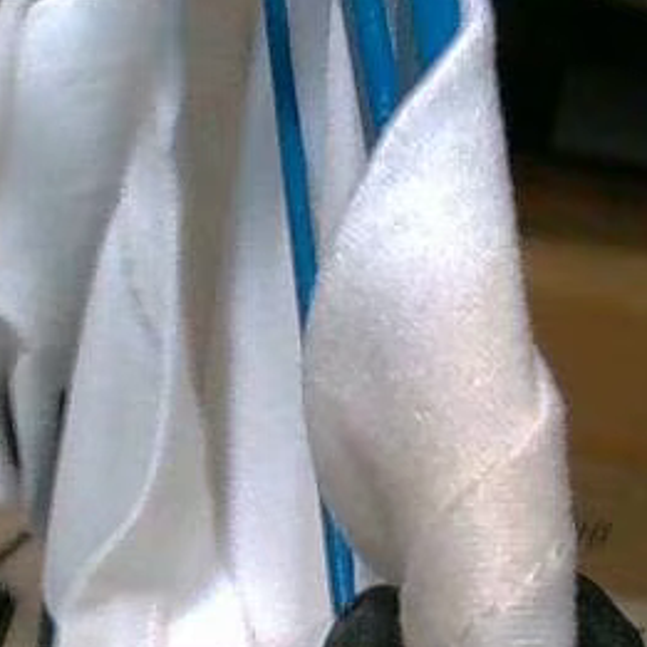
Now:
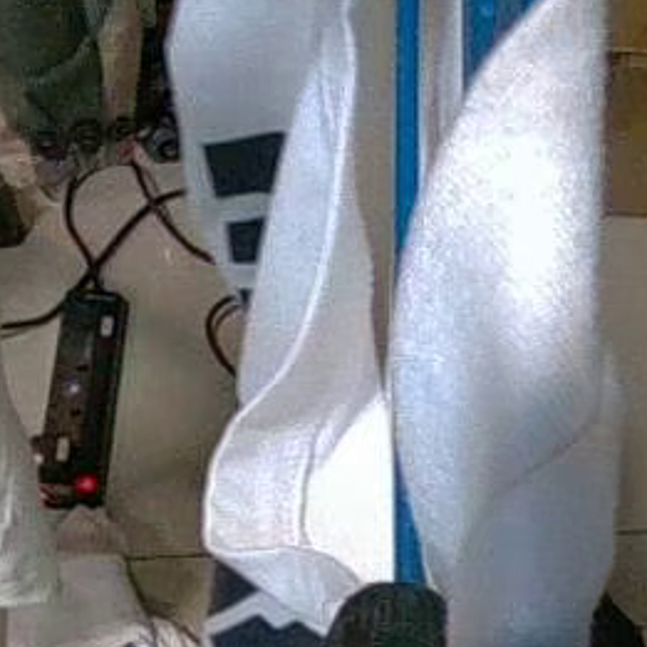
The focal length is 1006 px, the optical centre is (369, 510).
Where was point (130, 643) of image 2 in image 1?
out of view
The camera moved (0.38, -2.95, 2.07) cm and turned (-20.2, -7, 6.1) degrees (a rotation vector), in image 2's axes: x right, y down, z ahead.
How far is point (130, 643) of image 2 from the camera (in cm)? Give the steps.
In image 1: out of view, so can't triangulate
Estimated depth ~ 83.6 cm
